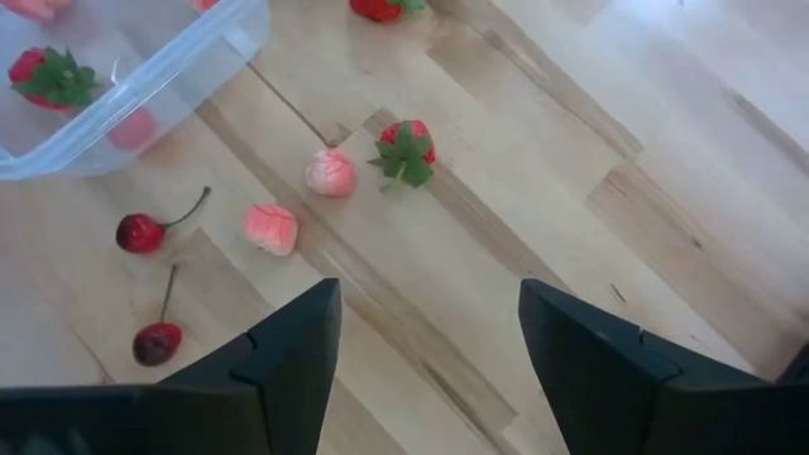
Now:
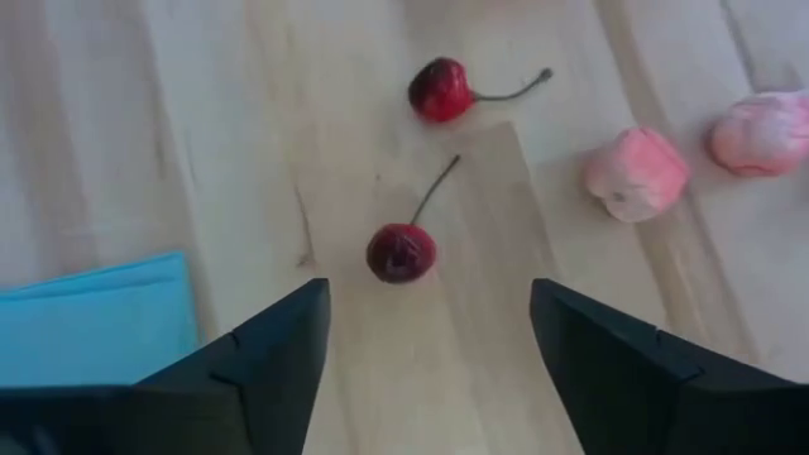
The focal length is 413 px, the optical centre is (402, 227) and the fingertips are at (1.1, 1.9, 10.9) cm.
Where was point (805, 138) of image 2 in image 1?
[336, 171]
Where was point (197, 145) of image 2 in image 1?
out of view
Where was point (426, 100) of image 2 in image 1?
[129, 245]
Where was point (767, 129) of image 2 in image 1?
[317, 175]
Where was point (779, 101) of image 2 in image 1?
[318, 157]
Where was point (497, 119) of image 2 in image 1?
[191, 229]
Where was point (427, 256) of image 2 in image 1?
[174, 338]
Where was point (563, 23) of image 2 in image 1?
[203, 155]
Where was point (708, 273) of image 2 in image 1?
[351, 258]
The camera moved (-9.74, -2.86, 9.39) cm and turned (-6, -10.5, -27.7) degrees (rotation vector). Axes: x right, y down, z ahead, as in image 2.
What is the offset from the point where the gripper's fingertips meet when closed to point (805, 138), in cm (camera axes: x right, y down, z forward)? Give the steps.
In image 1: (336, 171)
Lens distortion: small
With the camera's turn undone = (336, 171) rotated by (6, 10.5, 27.7) degrees = (453, 121)
Shift in x = 453 - 805 = -352 px
Pixels from centre = 453 - 402 = 51 px
Depth = (focal length × move right - pixels from centre × move ahead) / shift = (413 × (-9.74) - 51 × 9.39) / (-352) = (-4022.62 - 478.89) / (-352) = -4501.51 / (-352) = 12.8 cm
Right of the camera ≈ 12.7 cm
Down from the camera ≈ -2.8 cm
Offset = (right, down, depth) - fingertips = (12.7, -2.8, 12.8) - (1.1, 1.9, 10.9) = (11.6, -4.7, 1.9) cm
Between the fingers? no
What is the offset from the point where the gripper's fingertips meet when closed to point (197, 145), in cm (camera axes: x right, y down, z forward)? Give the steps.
In image 1: out of view, so can't triangulate
Depth by eye ≈ 16.9 cm
Right of the camera = (x - centre x) × depth / focal length = (197 - 402) × 16.9 / 413 = -8.4 cm
Down from the camera = (y - centre y) × depth / focal length = (145 - 227) × 16.9 / 413 = -3.4 cm
Offset = (right, down, depth) - fingertips = (-8.4, -3.4, 16.9) - (1.1, 1.9, 10.9) = (-9.5, -5.3, 6.0) cm
Between the fingers? no
